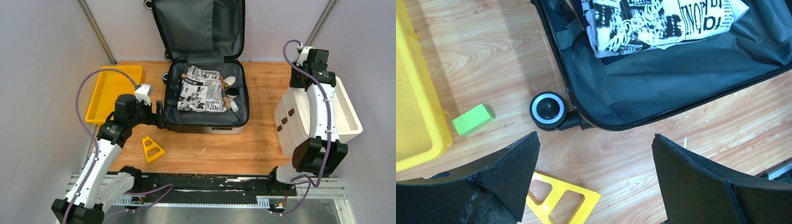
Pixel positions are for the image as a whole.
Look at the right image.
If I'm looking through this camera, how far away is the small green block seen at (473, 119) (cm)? 29.4 cm
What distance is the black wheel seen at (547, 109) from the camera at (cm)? 29.6 cm
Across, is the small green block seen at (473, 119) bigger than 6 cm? Nope
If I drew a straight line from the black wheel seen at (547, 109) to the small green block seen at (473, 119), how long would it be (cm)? 11.0 cm
